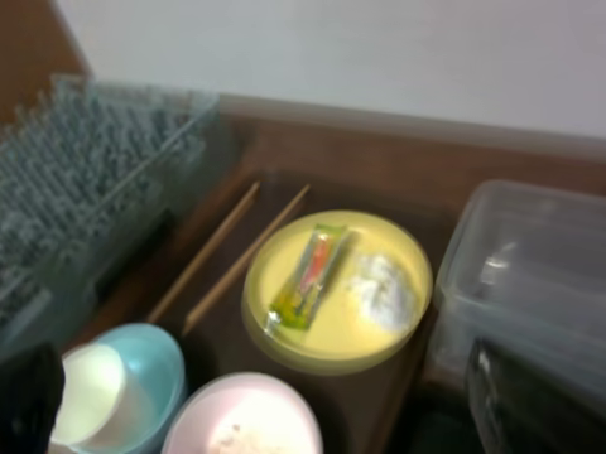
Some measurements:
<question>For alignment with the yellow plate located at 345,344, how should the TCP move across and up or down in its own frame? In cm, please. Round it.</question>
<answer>The gripper should go 8cm right and 19cm down.</answer>
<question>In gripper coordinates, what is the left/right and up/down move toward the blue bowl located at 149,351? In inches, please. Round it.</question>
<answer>Move the gripper 4in left and 8in down.</answer>
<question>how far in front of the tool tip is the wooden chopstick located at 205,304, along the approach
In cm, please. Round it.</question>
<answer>Roughly 31cm.</answer>
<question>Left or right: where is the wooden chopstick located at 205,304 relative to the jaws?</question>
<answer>Going by the photo, left.</answer>
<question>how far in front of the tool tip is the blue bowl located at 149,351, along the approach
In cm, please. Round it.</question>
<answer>About 24cm along the axis.</answer>
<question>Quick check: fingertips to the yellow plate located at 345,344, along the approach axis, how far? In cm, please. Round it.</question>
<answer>Looks like 23cm.</answer>
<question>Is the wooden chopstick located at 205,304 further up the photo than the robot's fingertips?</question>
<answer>Yes.</answer>
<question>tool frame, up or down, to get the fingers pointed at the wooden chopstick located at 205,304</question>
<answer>The gripper should go down.</answer>
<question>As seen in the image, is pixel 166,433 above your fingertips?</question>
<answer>No.</answer>
